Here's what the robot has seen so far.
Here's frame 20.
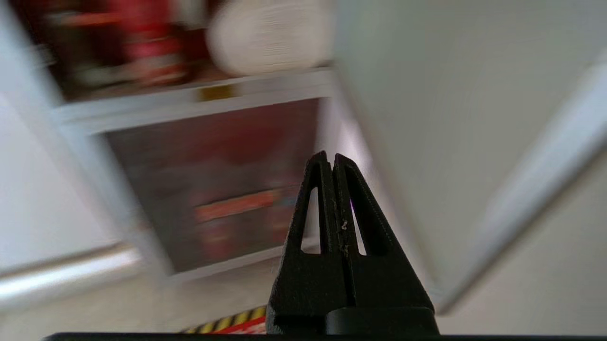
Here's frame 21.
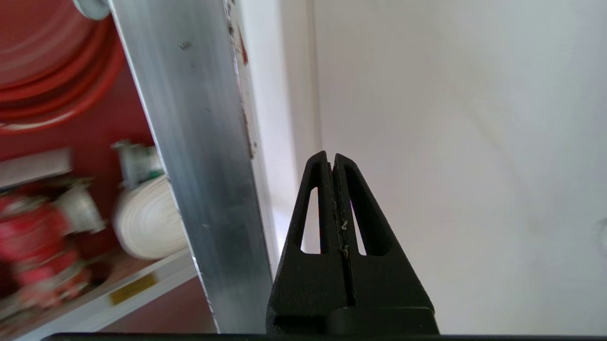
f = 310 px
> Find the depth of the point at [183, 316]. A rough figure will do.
75 cm
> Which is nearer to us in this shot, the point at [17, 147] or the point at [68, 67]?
the point at [68, 67]
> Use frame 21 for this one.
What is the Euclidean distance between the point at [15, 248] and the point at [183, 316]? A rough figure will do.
37 cm
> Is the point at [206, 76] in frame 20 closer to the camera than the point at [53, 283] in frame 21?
no
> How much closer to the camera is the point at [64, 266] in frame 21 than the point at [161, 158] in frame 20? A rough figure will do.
18 cm
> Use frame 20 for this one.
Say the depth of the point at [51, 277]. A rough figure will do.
121 cm
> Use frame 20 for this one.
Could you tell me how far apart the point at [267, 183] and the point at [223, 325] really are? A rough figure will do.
66 cm
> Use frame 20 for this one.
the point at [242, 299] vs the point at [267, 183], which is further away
the point at [242, 299]
